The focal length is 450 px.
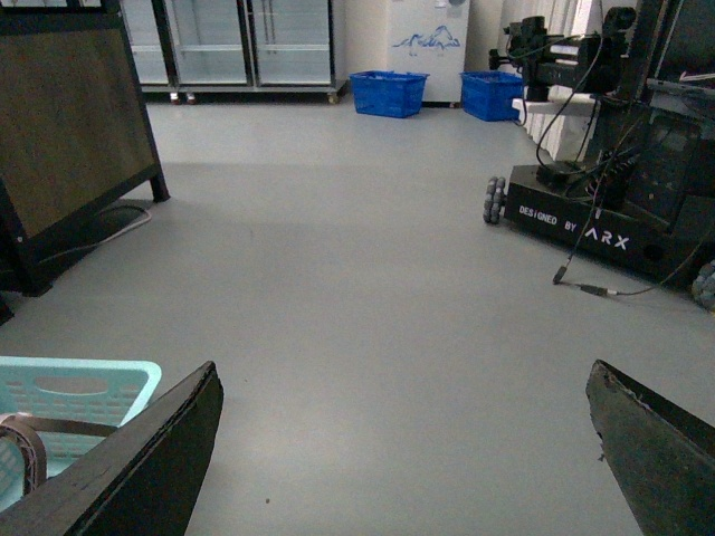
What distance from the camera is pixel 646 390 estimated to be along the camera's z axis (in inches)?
3.41

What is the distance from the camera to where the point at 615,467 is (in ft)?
0.30

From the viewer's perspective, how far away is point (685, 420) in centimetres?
7.7

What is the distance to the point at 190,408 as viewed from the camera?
0.273 feet

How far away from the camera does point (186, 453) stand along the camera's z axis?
0.08 m

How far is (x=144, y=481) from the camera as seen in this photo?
71mm

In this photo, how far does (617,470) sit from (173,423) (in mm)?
88

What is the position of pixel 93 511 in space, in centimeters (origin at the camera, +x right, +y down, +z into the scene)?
(-3.7, 3.3, 6.1)

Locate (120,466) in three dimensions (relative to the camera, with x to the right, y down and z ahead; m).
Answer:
(-0.036, 0.030, 0.067)

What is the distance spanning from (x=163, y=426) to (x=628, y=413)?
86 mm

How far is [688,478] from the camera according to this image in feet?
0.24

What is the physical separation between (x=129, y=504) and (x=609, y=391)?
0.09 meters

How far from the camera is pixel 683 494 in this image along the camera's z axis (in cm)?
7.3

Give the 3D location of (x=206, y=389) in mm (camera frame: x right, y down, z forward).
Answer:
(-31, 24, 91)

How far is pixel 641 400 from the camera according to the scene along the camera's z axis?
8.2 cm
